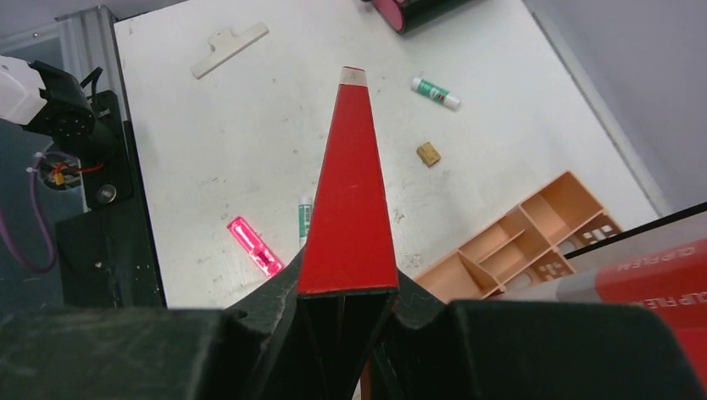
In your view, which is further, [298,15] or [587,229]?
[298,15]

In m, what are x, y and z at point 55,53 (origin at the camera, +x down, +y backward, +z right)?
(-0.261, -0.645, -0.532)

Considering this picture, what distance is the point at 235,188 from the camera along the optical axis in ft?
1.841

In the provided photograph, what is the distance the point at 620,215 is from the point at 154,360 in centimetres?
64.6

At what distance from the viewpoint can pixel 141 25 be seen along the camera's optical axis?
0.662 metres

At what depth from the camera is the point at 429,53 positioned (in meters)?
0.624

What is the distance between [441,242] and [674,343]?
507mm

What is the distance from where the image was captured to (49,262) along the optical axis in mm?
533

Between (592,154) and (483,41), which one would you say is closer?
(592,154)

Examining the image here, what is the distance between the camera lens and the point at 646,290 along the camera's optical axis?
0.247 m

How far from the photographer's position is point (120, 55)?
25.33 inches

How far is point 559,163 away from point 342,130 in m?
0.520

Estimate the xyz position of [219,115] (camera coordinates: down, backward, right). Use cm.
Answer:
(-13.8, -60.0, -21.9)

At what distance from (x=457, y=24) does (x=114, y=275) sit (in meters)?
0.681

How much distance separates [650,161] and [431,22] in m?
0.413

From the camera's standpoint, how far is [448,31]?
2.086ft

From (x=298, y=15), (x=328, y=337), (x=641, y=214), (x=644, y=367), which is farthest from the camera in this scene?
(x=298, y=15)

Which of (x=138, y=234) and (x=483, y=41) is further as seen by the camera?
(x=483, y=41)

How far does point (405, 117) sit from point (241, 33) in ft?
1.086

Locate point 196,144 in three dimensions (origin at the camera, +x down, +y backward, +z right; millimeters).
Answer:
(-89, -586, -252)

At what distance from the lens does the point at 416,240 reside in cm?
53.0

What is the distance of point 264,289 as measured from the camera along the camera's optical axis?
0.293ft

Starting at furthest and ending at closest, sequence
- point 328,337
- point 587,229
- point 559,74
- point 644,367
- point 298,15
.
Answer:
point 298,15 → point 559,74 → point 587,229 → point 328,337 → point 644,367
